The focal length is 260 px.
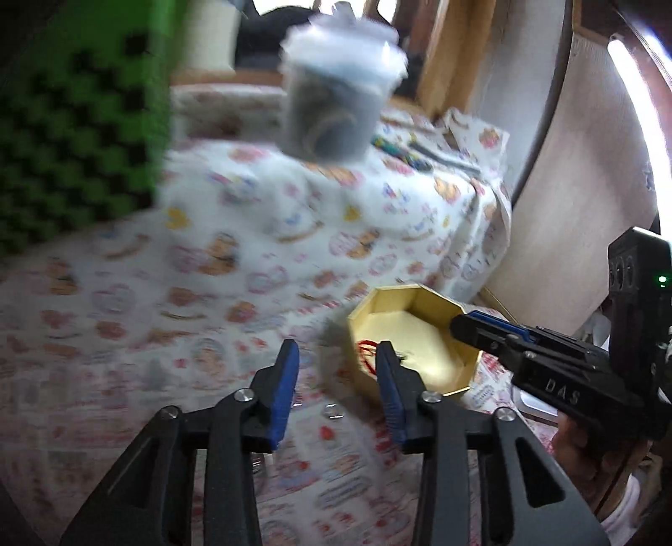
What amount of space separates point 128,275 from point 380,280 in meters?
0.256

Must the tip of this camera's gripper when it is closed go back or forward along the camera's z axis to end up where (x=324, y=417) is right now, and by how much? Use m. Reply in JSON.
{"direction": "forward", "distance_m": 0.054}

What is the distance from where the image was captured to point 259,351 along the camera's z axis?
0.216m

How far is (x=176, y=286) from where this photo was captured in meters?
0.170

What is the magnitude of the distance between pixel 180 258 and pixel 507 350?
216 millimetres

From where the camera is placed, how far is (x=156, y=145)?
0.302 feet

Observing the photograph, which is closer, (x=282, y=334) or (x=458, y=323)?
(x=458, y=323)

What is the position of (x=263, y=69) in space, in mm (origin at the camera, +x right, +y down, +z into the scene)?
(-80, -241, 214)

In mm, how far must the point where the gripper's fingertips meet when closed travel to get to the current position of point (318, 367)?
100

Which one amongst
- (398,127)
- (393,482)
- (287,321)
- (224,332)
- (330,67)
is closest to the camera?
(330,67)

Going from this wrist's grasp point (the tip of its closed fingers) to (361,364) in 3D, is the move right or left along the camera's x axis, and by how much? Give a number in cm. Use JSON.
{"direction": "right", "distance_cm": 2.1}

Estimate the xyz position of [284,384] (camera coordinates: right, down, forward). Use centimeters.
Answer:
(-1.8, 3.9, 8.9)

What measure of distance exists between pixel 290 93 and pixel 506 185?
0.333m

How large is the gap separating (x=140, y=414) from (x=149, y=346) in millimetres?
65

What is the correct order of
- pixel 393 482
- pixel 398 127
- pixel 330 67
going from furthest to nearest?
pixel 398 127 → pixel 393 482 → pixel 330 67

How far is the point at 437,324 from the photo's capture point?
26.4 centimetres

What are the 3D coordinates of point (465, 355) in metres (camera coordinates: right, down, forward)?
(0.132, 0.075, 0.226)

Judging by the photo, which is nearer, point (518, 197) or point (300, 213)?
point (300, 213)

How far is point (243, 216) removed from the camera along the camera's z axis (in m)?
0.161

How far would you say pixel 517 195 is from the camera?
0.999ft

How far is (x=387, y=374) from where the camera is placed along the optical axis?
96 mm

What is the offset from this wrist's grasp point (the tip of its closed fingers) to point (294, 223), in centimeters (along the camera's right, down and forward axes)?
(-2.9, -7.7, 5.5)

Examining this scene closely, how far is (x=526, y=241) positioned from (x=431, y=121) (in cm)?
23.8

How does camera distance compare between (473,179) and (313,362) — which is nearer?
(313,362)

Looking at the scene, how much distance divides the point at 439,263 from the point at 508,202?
14.2 centimetres

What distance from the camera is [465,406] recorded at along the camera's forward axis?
206mm

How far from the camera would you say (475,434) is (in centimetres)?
6.1
